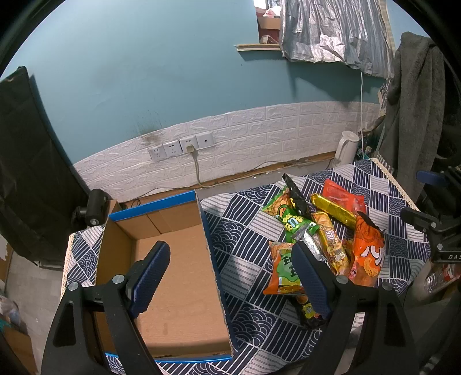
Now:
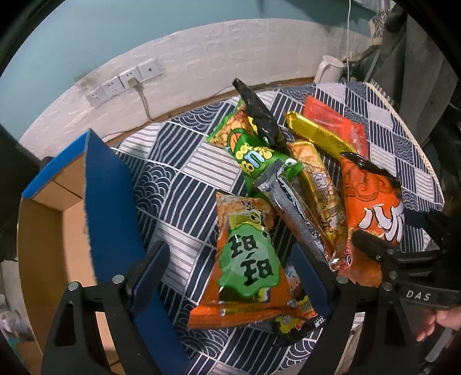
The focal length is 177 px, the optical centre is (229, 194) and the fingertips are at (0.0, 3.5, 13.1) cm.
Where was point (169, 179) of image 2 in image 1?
[240, 231]
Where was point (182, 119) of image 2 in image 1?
[246, 193]
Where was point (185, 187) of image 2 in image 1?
[250, 236]
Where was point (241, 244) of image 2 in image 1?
[288, 260]
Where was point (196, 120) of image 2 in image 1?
[255, 195]
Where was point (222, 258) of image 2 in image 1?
[278, 268]
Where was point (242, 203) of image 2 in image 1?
[287, 244]
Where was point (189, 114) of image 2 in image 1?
[251, 191]
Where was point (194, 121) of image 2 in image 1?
[254, 196]
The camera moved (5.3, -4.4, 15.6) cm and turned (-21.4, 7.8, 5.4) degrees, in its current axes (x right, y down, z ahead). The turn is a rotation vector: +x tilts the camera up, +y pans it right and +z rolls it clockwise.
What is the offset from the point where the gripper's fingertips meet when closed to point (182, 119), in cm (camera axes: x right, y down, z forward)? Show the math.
Match in image 1: (246, 193)
Lens distortion: too large to triangulate
Estimated depth ≈ 26.8 cm
Right of the camera ≈ -7.8 cm
Down from the camera ≈ -12.4 cm
From the fingertips = (right, down, depth) − fingertips = (-7.8, -12.4, 26.8) − (0.0, 3.5, 13.1) = (-7.8, -15.9, 13.7) cm
Between the fingers? no
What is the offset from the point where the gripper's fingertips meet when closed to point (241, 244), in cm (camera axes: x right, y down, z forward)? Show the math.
Match in image 1: (288, 260)
Lens distortion: too large to triangulate
Estimated depth ≈ 13.3 cm
Right of the camera = (x − centre x) × depth ÷ focal length = (241 − 229) × 13.3 ÷ 177 = 0.9 cm
Down from the camera = (y − centre y) × depth ÷ focal length = (244 − 194) × 13.3 ÷ 177 = 3.8 cm
From the fingertips = (right, down, depth) − fingertips = (0.9, 3.8, 13.3) − (0.0, 3.5, 13.1) = (0.9, 0.3, 0.2) cm
Between the fingers? yes
